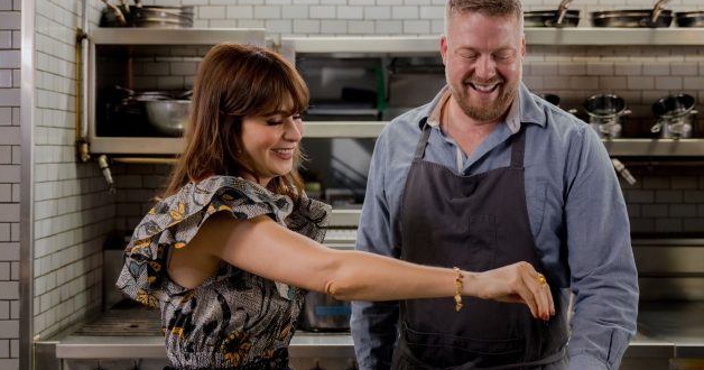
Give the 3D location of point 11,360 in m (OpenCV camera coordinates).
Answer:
(-1.26, 0.65, 3.40)

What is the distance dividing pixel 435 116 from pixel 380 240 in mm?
423

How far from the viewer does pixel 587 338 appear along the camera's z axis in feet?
7.70

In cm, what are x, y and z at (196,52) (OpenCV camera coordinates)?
(-76, -65, 453)

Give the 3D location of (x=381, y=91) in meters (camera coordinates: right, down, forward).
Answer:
(0.14, -0.43, 4.24)

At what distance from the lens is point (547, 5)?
177 inches

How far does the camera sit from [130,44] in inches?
155

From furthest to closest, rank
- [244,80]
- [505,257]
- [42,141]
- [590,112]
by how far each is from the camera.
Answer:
[590,112], [42,141], [505,257], [244,80]

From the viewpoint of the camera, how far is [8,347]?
3.39 metres

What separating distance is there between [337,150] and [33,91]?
1.57 meters

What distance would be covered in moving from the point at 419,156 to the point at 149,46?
195 cm

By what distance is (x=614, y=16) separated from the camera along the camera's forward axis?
3985 millimetres

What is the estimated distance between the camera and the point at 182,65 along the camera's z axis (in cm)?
454

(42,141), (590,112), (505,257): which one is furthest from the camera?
(590,112)

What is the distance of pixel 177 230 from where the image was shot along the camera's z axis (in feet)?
6.75

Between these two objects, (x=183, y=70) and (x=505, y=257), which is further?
(x=183, y=70)

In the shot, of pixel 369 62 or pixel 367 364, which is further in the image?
pixel 369 62

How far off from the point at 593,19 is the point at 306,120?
137cm

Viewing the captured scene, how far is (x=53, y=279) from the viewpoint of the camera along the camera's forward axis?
3.61 m

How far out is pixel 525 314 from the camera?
258 centimetres

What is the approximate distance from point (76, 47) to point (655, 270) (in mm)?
2857

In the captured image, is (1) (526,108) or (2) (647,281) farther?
(2) (647,281)

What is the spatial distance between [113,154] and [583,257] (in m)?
2.25
